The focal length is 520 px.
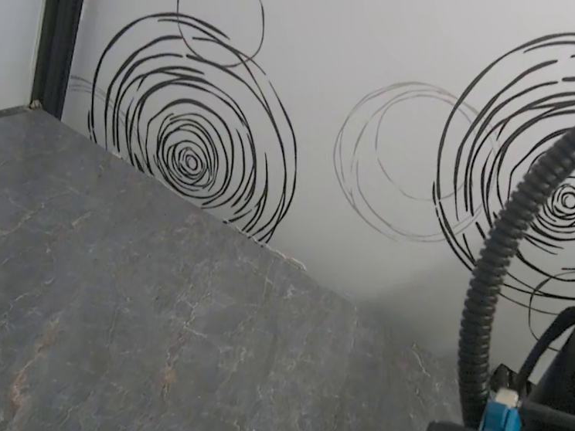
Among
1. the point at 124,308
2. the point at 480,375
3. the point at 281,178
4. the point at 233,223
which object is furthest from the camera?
the point at 233,223

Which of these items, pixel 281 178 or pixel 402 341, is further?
pixel 281 178

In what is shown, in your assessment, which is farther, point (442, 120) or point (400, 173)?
point (400, 173)

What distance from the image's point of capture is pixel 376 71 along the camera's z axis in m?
0.622

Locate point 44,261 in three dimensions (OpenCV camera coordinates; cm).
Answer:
(-22.5, 4.3, 53.0)

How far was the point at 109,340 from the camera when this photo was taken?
48.1 centimetres

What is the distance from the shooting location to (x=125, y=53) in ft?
2.435

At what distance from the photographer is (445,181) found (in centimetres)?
63.1

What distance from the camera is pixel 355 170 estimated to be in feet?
2.198

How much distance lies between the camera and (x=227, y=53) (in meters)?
0.688

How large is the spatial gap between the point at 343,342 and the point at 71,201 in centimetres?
33.8

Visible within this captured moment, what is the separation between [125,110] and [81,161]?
11.4cm

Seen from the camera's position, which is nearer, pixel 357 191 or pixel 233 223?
pixel 357 191

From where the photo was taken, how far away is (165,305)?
540 millimetres

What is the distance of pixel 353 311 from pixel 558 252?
267 mm

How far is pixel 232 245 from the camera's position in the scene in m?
0.669

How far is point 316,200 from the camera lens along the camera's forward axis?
70.5 centimetres

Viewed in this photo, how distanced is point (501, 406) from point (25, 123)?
697 millimetres

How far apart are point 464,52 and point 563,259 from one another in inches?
10.55

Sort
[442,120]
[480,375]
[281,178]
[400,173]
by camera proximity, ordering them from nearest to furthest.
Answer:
[480,375]
[442,120]
[400,173]
[281,178]

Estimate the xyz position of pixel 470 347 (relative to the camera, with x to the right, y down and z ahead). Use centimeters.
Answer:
(6.0, 4.0, 16.0)

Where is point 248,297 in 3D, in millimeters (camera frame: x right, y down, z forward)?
(-41, 89, 599)

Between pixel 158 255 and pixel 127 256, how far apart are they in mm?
33
